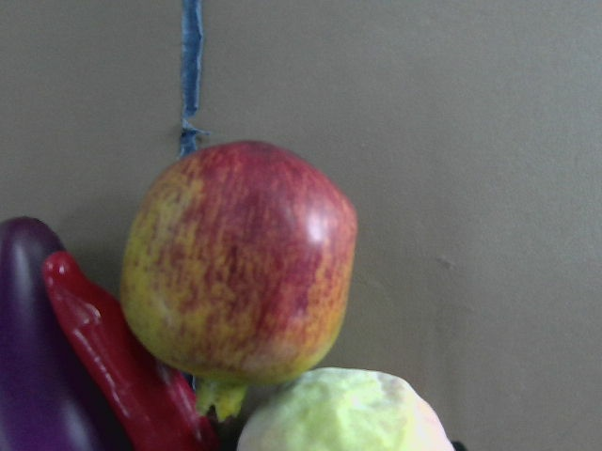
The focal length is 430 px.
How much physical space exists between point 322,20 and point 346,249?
11.1 centimetres

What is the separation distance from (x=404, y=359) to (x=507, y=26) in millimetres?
146

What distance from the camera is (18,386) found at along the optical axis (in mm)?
143

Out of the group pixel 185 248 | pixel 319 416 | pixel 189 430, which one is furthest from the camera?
pixel 189 430

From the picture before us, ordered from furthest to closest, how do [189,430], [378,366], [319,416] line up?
1. [378,366]
2. [189,430]
3. [319,416]

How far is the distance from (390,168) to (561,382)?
0.371 feet

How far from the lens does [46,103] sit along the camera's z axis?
0.18 meters

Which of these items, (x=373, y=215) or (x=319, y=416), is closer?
(x=319, y=416)

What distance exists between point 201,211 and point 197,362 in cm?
4.0

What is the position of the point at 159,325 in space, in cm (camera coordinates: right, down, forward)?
(-3.7, 2.6, 11.3)

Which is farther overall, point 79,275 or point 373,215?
point 373,215

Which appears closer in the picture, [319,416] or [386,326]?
[319,416]

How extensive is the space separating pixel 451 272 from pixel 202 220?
0.374 ft

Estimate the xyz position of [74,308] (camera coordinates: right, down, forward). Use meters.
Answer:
(-0.074, 0.028, 0.141)

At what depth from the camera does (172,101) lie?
184 millimetres

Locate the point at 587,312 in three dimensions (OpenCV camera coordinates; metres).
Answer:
(0.118, 0.037, 0.179)

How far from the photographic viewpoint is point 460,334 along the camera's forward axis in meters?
0.18

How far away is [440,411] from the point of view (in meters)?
0.18

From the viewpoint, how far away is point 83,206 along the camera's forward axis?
18.3cm

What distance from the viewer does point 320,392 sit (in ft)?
0.46

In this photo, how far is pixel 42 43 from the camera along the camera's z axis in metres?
0.18

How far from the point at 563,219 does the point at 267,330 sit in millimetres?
140

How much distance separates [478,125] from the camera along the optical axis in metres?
0.18
